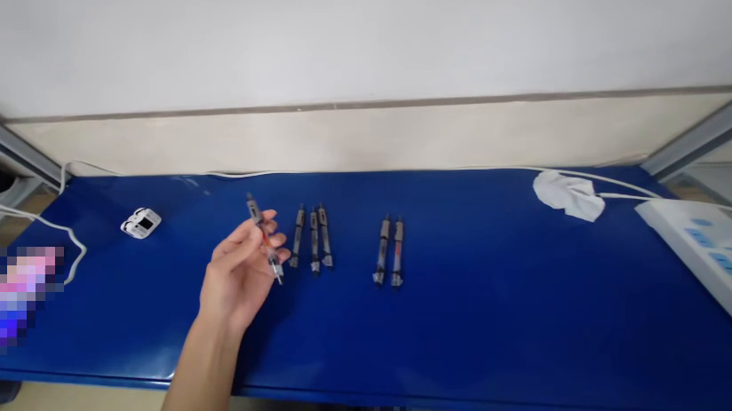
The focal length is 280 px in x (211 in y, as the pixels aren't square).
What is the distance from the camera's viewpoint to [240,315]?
33.2cm

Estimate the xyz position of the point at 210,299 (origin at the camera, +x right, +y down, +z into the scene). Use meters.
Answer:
(-0.168, 0.132, 0.310)

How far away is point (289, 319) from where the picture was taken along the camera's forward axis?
397 mm

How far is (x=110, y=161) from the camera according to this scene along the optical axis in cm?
47.0

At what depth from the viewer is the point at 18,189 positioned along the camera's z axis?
457mm

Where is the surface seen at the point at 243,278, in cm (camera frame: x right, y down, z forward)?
(-14.9, 11.5, 34.9)

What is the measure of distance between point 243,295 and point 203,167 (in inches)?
13.25

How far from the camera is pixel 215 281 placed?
309 millimetres

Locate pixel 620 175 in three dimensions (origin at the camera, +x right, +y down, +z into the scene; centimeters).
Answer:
(45.2, -8.7, 64.4)

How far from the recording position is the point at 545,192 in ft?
1.83

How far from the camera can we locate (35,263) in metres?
0.36

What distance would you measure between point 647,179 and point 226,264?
0.75 meters

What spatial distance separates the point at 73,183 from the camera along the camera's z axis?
49.6 centimetres

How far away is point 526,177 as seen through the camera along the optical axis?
1.908 ft
